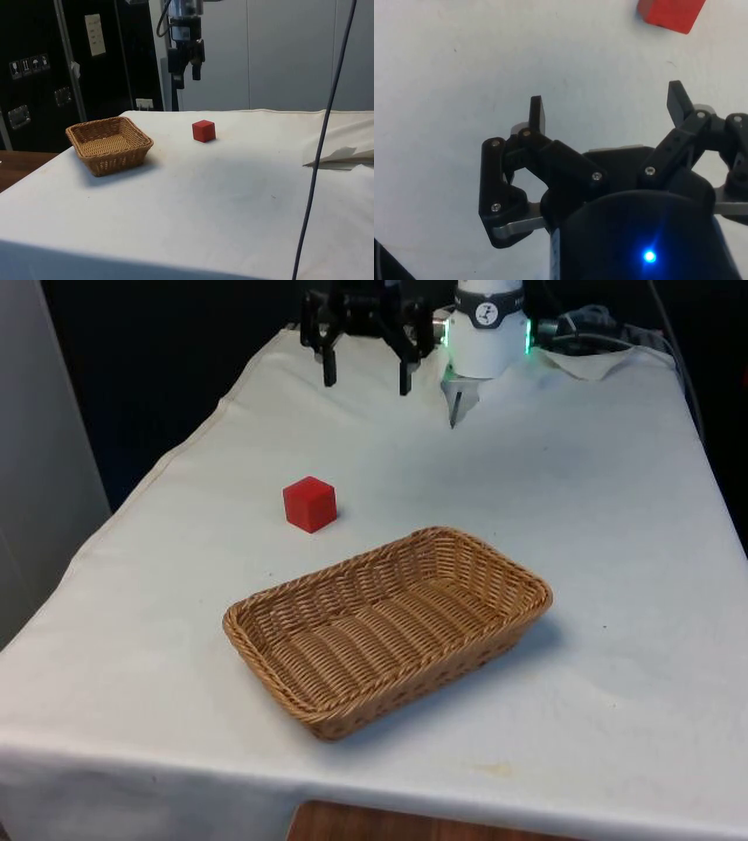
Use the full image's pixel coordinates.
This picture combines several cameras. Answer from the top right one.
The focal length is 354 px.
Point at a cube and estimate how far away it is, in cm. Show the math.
Position in the image: (671, 13)
Edge pixels: (641, 17), (696, 17)
Apparent size = 696 - 641 = 55 px
Actual size ≈ 5.3 cm
Depth = focal length * actual size / apparent size = 354 * 5.3 / 55 = 34.1 cm
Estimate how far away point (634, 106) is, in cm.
47.5
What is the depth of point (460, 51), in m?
0.422
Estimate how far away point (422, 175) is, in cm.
54.5
